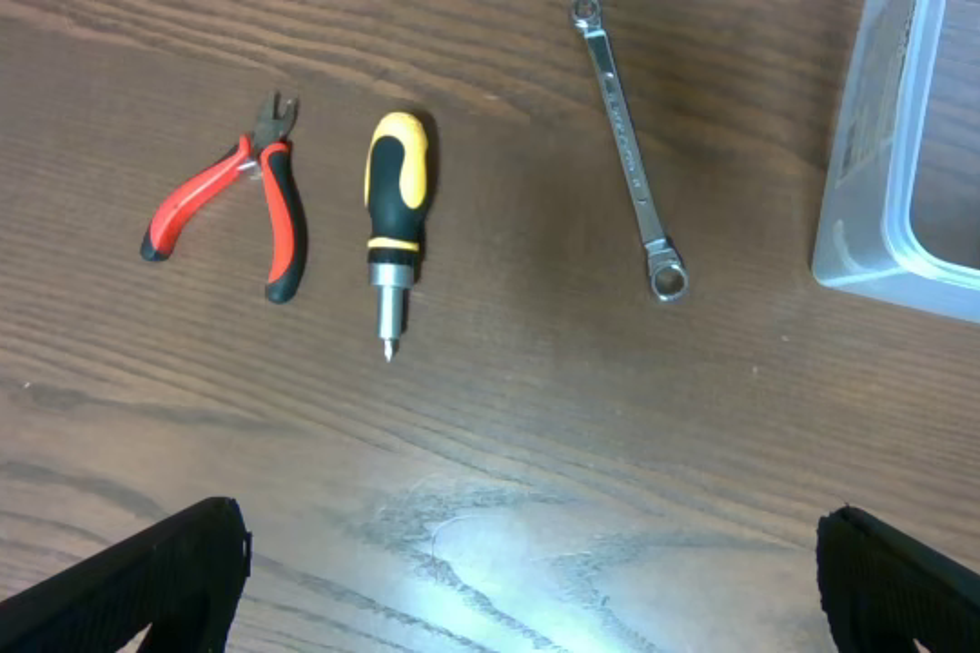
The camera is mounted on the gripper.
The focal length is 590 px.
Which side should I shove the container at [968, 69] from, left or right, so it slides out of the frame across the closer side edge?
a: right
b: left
b
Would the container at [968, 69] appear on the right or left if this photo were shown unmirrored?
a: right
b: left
a
